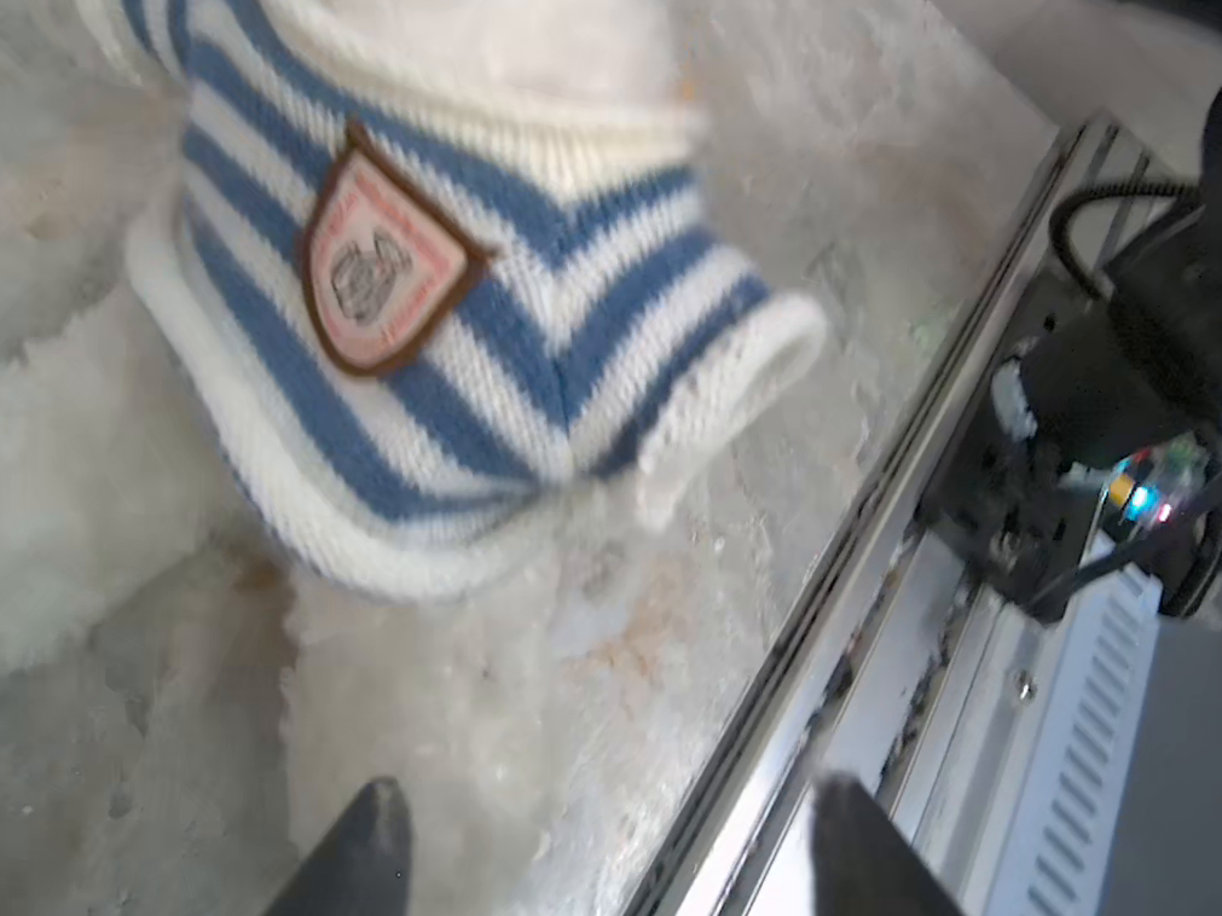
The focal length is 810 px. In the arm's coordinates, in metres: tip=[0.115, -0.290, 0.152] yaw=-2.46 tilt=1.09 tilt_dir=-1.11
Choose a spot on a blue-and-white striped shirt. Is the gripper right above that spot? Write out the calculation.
Blue-and-white striped shirt: pixel (427, 336)
Spot straight below the gripper: (372, 884)
Error right in the picture ~ -0.025 m, ignoring height (the point only appears right of the landing spot because of the viewpoint)
Error up in the picture ~ 0.066 m
Picture right, in the arm's axes = (cos(yaw), sin(yaw)) = (cos(-2.46), sin(-2.46)) = (-0.777, -0.630)
Picture up, in the arm's axes = (-sin(yaw), cos(yaw)) = (0.630, -0.777)
Move = error right * picture right + error up * picture up = -0.025 * (-0.777, -0.630) + 0.066 * (0.630, -0.777) = (0.061, -0.036) m
Goal = tip + move = (0.115, -0.290) + (0.061, -0.036) = (0.176, -0.326) m
Length of the move = sqrt(0.061**2 + (-0.036)**2) = 0.071 m
Lined up (within 0.02 m)? 0.071 >= 0.02, so no
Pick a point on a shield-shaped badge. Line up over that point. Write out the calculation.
Shield-shaped badge: pixel (384, 267)
Spot straight below the gripper: (372, 884)
Error right in the picture ~ -0.033 m
Error up in the picture ~ 0.077 m
Picture right, in the arm's axes = (cos(yaw), sin(yaw)) = (cos(-2.46), sin(-2.46)) = (-0.777, -0.630)
Picture up, in the arm's axes = (-sin(yaw), cos(yaw)) = (0.630, -0.777)
Move = error right * picture right + error up * picture up = -0.033 * (-0.777, -0.630) + 0.077 * (0.630, -0.777) = (0.074, -0.039) m
Goal = tip + move = (0.115, -0.290) + (0.074, -0.039) = (0.189, -0.329) m
Length of the move = sqrt(0.074**2 + (-0.039)**2) = 0.084 m
Lined up before the move (within 0.02 m)? 0.084 >= 0.02, so no
